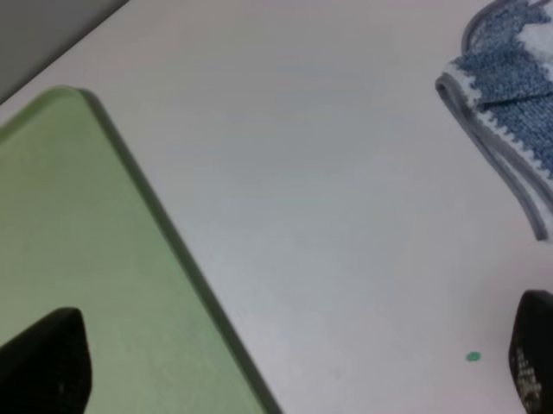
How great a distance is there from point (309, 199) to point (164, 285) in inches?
5.44

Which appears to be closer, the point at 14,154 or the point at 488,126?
the point at 488,126

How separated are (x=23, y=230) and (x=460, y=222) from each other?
38.4 centimetres

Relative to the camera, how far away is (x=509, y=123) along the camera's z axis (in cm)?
36.0

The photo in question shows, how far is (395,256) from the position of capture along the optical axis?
374mm

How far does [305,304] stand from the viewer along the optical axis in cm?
38.8

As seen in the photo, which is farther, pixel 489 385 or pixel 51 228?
pixel 51 228

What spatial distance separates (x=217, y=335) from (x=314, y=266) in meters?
0.09

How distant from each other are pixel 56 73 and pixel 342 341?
0.38 meters

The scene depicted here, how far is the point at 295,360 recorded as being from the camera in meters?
0.38

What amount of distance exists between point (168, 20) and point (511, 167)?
32.8cm

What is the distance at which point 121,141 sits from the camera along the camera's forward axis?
1.578 feet

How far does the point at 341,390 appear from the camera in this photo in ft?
1.20

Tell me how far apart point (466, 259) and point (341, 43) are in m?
0.20

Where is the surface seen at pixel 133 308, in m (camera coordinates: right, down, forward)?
(-0.117, 0.085, 0.435)

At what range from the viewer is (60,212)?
48.5 cm

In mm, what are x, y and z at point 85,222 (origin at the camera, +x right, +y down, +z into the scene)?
(-169, 15, 472)

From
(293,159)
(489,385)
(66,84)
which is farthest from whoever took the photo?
(66,84)

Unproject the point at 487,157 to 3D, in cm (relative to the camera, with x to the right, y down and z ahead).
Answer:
(14.6, -3.3, 36.5)

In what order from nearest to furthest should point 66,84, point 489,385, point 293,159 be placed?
point 489,385 → point 293,159 → point 66,84

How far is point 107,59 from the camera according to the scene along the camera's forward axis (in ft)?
1.67

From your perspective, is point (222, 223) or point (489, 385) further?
point (222, 223)

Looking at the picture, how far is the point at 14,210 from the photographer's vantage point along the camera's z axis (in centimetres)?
50.5
